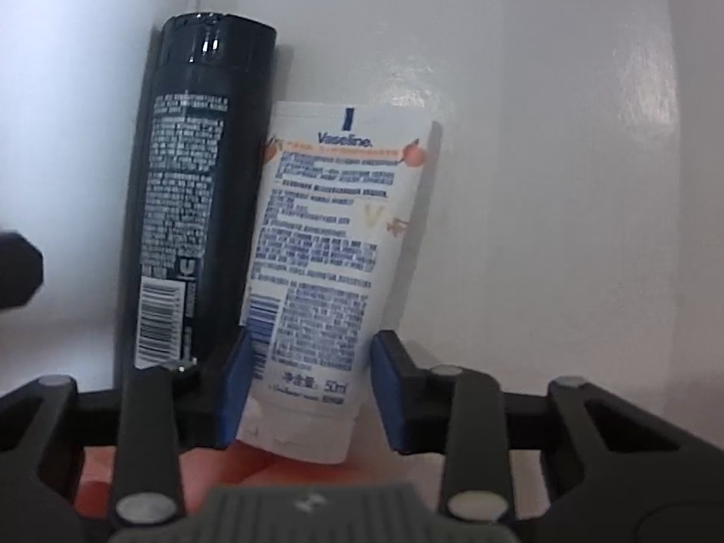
A speaker who always confuses left and right asks for 'the right one' of the dark bottle seen at <194, 191> and the white Vaseline tube in this picture. Which do they actually want, the white Vaseline tube or the dark bottle seen at <194, 191>? -> the dark bottle
If a push sent the dark bottle seen at <194, 191> sliding toward the white Vaseline tube, which direction would it head from the camera's viewpoint, right or left? -> right
